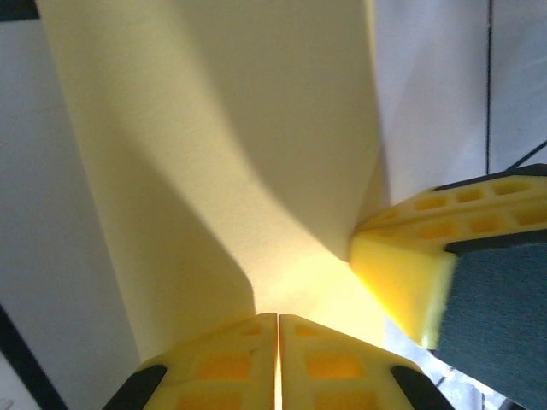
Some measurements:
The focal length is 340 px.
1. camera to the spot at [87, 374] distance pls
Round it. Tell me briefly.
Depth: 0.08 meters.
2. What depth would a depth sensor at the camera report for the spot at [277, 138]? Round it. Tell me briefly.
Roughly 0.10 meters.
3. Seen from the camera, which is farther off, the spot at [468, 64] or the spot at [172, 239]? Tell me briefly.
The spot at [468, 64].
4. Between the spot at [82, 104] and the spot at [87, 374], what's the distance? Round it. Tell me briefly.
I get 0.06 meters.
5. What distance separates the spot at [72, 266] from the camera? Round it. Tell me briefly.
I'd say 0.07 meters.
6. The spot at [172, 239] from the spot at [72, 266], distance? Round it. Tell me briefly.
About 0.02 meters, straight-line.
7. Kindly provide the distance between the spot at [473, 256] and the spot at [468, 64]. Round it. Tell me briefly.
Approximately 0.10 meters.
